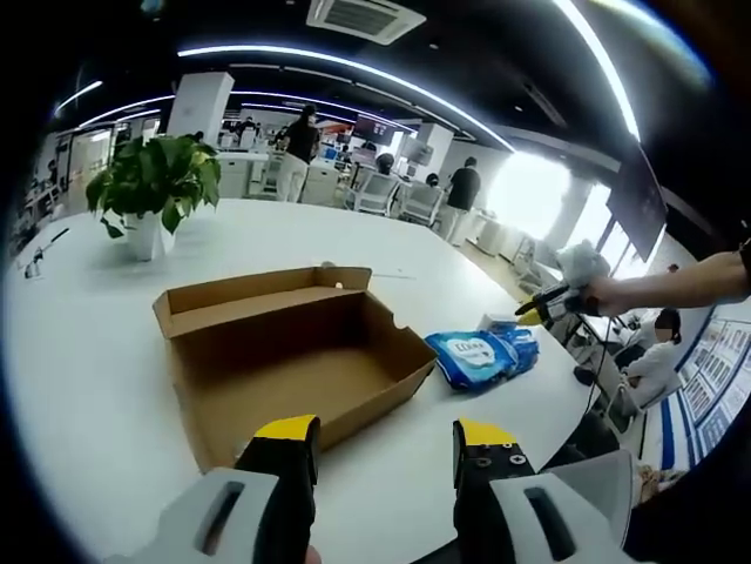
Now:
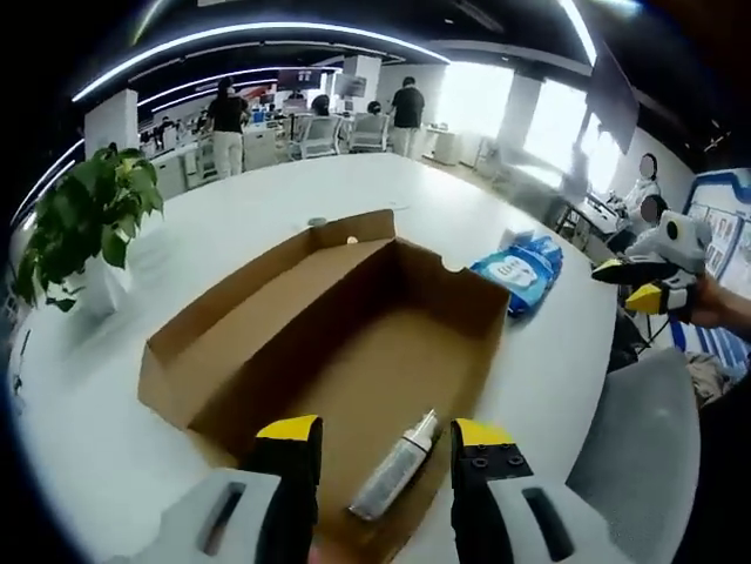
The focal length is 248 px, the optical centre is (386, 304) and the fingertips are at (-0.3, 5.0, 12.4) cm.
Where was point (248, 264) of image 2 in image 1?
[260, 274]
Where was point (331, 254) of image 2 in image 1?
[320, 290]
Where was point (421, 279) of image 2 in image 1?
[374, 328]
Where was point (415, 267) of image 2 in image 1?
[373, 318]
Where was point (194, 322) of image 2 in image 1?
[203, 295]
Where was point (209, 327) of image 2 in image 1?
[211, 304]
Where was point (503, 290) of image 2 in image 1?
[433, 353]
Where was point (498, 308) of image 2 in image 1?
[420, 366]
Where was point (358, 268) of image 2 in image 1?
[326, 301]
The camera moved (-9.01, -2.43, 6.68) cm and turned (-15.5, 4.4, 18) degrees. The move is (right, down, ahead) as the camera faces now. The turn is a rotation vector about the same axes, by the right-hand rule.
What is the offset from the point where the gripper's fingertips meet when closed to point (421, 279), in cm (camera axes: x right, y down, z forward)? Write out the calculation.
Match in image 1: (374, 328)
Lens distortion: small
With the camera's turn undone = (374, 328) rotated by (15.5, -4.4, -18) degrees = (352, 267)
Parallax in x = 352 - 421 = -69 px
Pixels from centre = 352 - 386 = -34 px
Depth = (focal length × move right - pixels from centre × move ahead) / parallax = (248 × (-9.01) - (-34) × 6.68) / (-69) = (-2234.48 - (-227.12)) / (-69) = -2007.36 / (-69) = 29.1 cm
Right of the camera = (x - centre x) × depth / focal length = (421 - 386) × 29.1 / 248 = 4.1 cm
Down from the camera = (y - centre y) × depth / focal length = (279 - 304) × 29.1 / 248 = -2.9 cm
From the fingertips = (right, down, depth) - fingertips = (4.1, -2.9, 29.1) - (-0.3, 5.0, 12.4) = (4.4, -7.9, 16.7) cm
Would closing now pinch that exact spot? no
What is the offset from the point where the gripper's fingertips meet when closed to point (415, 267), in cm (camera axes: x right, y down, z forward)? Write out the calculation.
Match in image 1: (373, 318)
Lens distortion: small
With the camera's turn undone = (373, 318) rotated by (15.5, -4.4, -18) degrees = (348, 258)
Parallax in x = 348 - 415 = -67 px
Pixels from centre = 348 - 386 = -38 px
Depth = (focal length × move right - pixels from centre × move ahead) / parallax = (248 × (-9.01) - (-38) × 6.68) / (-67) = (-2234.48 - (-253.84)) / (-67) = -1980.64 / (-67) = 29.6 cm
Right of the camera ≈ 3.6 cm
Down from the camera ≈ -4.5 cm
From the fingertips = (right, down, depth) - fingertips = (3.6, -4.5, 29.6) - (-0.3, 5.0, 12.4) = (3.9, -9.5, 17.2) cm
Would closing now pinch that exact spot? no
